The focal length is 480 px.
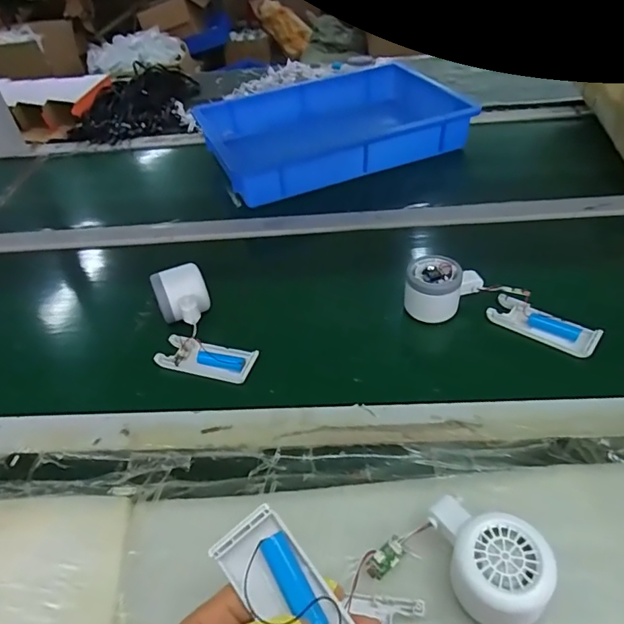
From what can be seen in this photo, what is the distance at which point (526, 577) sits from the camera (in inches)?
10.93

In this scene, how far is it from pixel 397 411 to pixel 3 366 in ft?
2.930

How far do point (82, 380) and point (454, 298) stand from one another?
905mm

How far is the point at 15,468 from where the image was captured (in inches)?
16.59

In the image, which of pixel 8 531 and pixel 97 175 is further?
pixel 97 175

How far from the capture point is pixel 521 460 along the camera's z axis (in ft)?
1.254

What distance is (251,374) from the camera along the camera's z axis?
1.586 feet

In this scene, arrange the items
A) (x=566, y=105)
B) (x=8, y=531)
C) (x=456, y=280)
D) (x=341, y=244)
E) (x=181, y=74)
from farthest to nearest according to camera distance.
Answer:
(x=181, y=74) > (x=566, y=105) > (x=341, y=244) > (x=456, y=280) > (x=8, y=531)

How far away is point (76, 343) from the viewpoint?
1079 millimetres

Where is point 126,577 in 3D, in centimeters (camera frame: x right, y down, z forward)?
(-13.3, 19.0, 34.0)

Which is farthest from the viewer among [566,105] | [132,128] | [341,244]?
[132,128]

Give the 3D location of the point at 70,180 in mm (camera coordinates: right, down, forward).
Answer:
(-500, -273, 986)

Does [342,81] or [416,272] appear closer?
[416,272]

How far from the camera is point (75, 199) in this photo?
1.008m

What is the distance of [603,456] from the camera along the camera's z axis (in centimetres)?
37.8

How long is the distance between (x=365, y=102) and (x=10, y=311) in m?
0.819

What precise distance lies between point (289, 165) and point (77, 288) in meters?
0.600

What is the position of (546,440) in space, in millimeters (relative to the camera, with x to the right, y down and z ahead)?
(195, 107, 396)

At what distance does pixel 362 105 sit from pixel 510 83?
1.114 ft

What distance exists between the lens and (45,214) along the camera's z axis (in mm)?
927

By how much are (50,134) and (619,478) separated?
1152mm

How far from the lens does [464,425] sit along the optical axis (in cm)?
41.9

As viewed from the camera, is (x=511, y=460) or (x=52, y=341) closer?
(x=511, y=460)
